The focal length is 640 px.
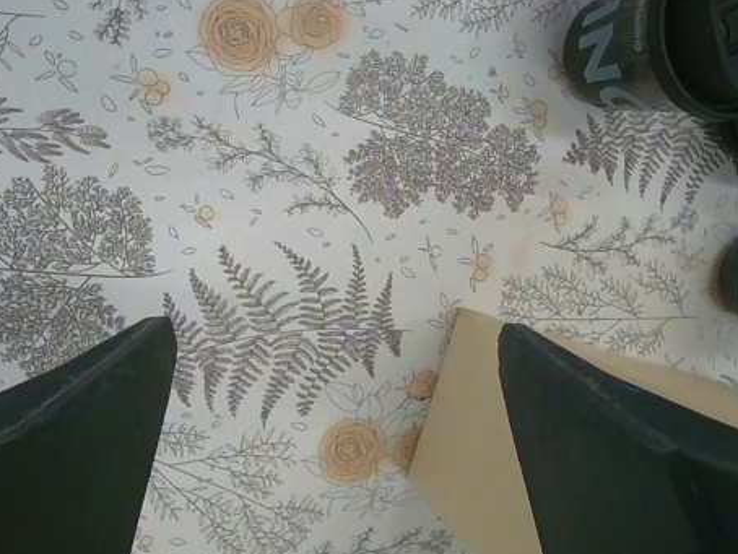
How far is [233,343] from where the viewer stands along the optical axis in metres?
0.339

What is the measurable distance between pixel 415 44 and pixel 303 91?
69 mm

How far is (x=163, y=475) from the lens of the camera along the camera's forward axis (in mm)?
337

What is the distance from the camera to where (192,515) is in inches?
13.63

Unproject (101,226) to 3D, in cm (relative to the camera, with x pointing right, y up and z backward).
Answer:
(-13.2, 2.5, -30.8)

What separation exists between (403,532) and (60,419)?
1.109 feet

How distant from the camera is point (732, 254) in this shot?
0.434 metres

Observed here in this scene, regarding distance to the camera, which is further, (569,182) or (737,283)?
(737,283)

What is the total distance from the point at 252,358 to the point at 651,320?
266mm

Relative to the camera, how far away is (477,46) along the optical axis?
0.361 m

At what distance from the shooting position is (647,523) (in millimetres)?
80

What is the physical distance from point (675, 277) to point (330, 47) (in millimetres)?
274

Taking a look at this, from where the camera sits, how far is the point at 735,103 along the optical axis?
304mm

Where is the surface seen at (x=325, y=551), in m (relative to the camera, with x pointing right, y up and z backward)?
(-0.026, -0.161, -0.377)

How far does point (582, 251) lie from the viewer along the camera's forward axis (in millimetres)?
405

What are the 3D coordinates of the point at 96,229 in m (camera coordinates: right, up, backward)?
(-0.135, 0.023, -0.308)

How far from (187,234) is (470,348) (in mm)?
165

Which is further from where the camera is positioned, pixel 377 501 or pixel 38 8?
pixel 377 501

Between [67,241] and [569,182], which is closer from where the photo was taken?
[67,241]

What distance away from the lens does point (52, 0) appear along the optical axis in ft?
0.939

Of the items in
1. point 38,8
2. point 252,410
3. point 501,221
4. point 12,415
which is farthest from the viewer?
point 501,221

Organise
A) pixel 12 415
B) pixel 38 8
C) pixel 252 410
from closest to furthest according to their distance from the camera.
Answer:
pixel 12 415 < pixel 38 8 < pixel 252 410

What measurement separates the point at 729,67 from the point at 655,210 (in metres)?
0.149
